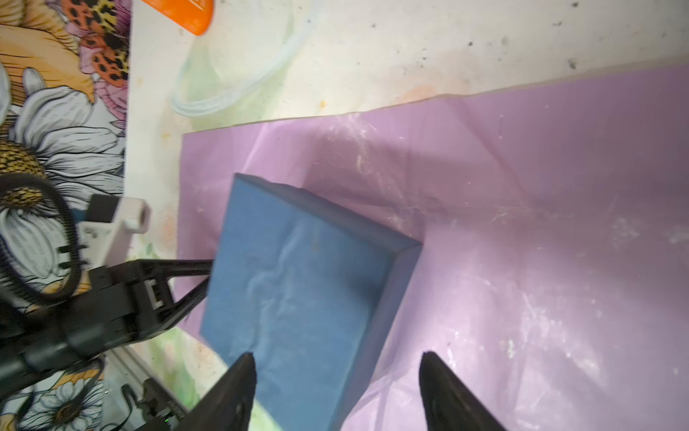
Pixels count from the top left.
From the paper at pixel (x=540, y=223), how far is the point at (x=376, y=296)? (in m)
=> 0.111
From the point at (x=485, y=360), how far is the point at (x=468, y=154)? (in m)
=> 0.129
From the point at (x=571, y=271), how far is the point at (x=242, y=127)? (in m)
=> 0.317
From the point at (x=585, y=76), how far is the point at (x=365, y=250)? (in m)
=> 0.154
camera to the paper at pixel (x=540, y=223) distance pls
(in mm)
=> 145
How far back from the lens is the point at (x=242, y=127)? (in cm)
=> 28.3
